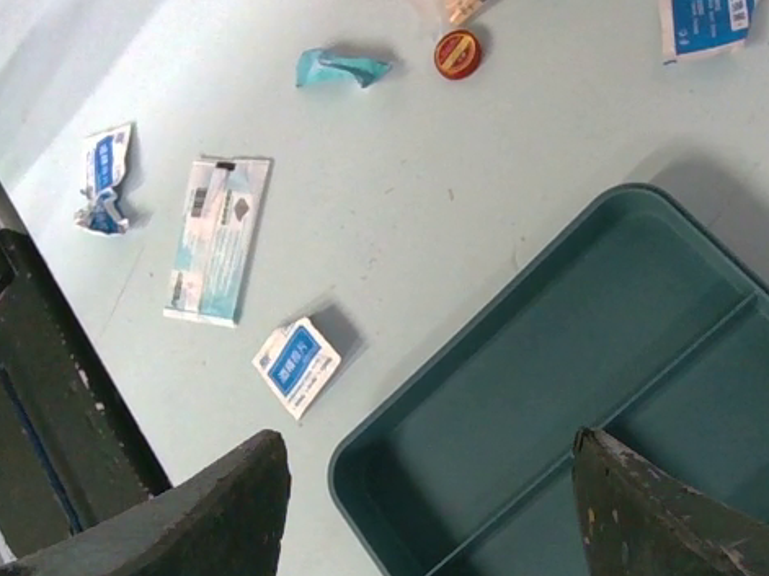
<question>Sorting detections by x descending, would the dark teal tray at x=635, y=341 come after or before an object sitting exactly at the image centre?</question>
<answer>before</answer>
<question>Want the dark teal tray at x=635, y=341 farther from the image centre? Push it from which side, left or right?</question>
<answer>left</answer>
